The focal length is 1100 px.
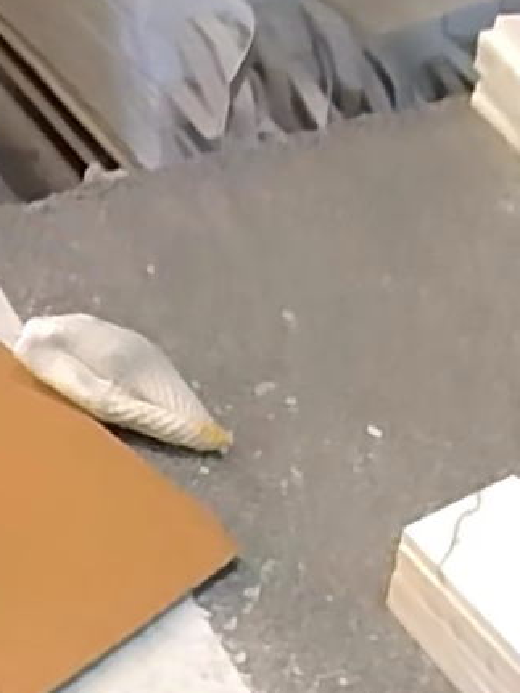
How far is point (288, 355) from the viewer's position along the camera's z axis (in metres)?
0.717

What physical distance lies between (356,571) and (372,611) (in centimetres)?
2.5

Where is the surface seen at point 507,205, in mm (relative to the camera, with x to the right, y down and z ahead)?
(189, -104, 879)

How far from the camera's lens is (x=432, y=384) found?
2.329 feet

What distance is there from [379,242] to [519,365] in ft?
0.478

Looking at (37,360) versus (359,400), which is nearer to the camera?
(37,360)

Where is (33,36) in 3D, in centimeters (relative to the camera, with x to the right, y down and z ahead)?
(-43.9, -58.5, 222.6)

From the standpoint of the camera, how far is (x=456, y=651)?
53.1 centimetres

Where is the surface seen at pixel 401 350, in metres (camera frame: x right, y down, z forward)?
(0.092, 0.004, 0.731)

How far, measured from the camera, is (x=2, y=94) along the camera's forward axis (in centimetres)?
248.1

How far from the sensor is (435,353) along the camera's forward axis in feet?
2.412

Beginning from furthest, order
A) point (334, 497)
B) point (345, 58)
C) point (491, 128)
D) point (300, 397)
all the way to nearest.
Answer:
1. point (345, 58)
2. point (491, 128)
3. point (300, 397)
4. point (334, 497)

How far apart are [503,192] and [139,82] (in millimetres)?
1163

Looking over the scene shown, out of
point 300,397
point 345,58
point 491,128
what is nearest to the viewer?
point 300,397

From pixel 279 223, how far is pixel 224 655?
394 millimetres

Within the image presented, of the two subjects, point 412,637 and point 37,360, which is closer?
point 412,637

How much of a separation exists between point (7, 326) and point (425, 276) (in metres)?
0.292

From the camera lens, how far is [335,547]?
0.594 m

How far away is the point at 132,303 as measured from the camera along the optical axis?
2.423 ft

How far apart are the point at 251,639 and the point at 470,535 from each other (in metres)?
0.121

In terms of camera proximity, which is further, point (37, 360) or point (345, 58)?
point (345, 58)

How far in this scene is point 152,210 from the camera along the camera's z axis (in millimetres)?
830

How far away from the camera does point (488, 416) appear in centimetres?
69.4
